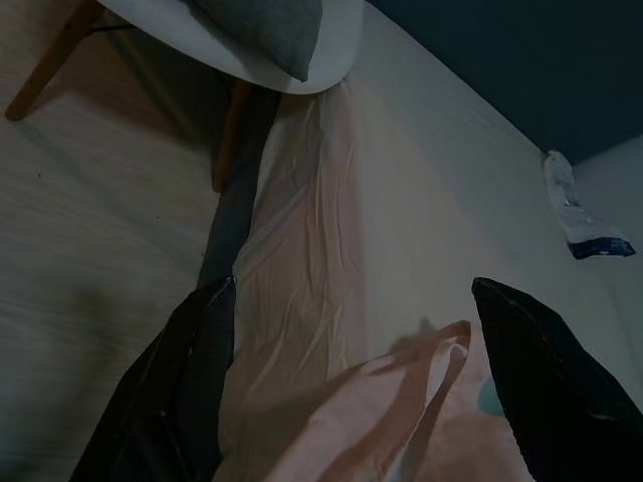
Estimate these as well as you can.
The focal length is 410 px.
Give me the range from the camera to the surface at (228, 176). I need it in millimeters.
886 mm
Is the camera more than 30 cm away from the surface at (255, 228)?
yes
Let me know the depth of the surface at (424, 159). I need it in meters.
0.664 m
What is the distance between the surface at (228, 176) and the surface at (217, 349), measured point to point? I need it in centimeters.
83.2 cm
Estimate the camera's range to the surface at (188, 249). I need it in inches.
32.4 in
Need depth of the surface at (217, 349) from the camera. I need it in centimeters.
9.3 cm
